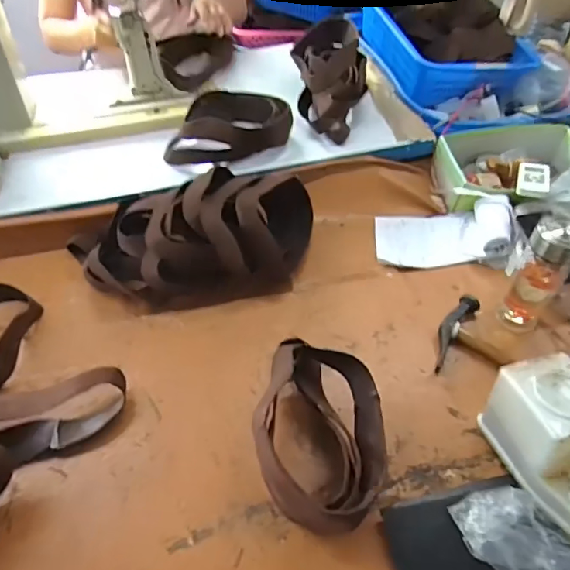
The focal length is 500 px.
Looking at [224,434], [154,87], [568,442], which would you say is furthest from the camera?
[154,87]

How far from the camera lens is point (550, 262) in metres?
0.701

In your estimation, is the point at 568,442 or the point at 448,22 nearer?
the point at 568,442

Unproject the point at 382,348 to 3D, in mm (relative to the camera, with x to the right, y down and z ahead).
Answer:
(153, 101, 786)

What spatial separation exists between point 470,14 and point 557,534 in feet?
3.599

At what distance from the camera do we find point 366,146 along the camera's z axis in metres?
1.014

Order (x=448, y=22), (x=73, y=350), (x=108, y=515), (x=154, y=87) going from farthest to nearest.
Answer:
(x=448, y=22), (x=154, y=87), (x=73, y=350), (x=108, y=515)

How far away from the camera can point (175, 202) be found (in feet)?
2.618

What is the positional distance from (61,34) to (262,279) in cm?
85.6

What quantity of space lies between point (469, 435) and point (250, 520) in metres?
0.325

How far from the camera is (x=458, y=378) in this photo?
0.755 metres

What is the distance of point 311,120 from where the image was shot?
103.9 cm

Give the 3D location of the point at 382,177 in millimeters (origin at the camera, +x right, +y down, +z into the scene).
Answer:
(193, -211, 982)

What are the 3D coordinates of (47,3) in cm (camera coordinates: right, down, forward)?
(-56.5, -67.0, 118.7)

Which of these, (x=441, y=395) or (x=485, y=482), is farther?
(x=441, y=395)

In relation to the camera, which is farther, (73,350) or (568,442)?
(73,350)

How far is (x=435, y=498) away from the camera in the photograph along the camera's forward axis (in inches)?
25.15

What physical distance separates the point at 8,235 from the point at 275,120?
54.1 cm

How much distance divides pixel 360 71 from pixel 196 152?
1.295 feet

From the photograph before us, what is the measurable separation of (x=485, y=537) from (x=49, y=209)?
86.0 cm

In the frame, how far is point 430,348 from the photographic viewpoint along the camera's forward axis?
0.786 metres

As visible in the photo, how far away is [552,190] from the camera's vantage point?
2.949 feet

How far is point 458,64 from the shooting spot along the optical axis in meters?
1.137
